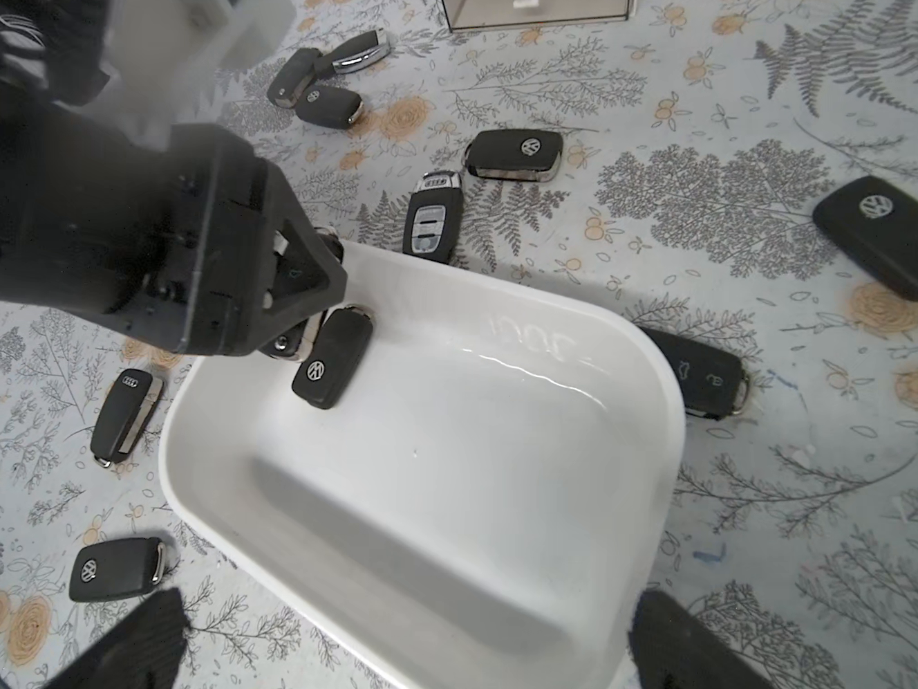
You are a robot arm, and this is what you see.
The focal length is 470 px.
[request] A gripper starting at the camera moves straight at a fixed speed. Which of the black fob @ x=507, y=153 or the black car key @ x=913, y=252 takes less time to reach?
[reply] the black car key
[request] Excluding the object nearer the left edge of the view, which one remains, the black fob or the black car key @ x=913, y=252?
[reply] the black car key
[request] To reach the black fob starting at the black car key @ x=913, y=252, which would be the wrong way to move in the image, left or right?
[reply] right
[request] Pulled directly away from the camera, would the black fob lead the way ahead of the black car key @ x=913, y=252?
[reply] yes
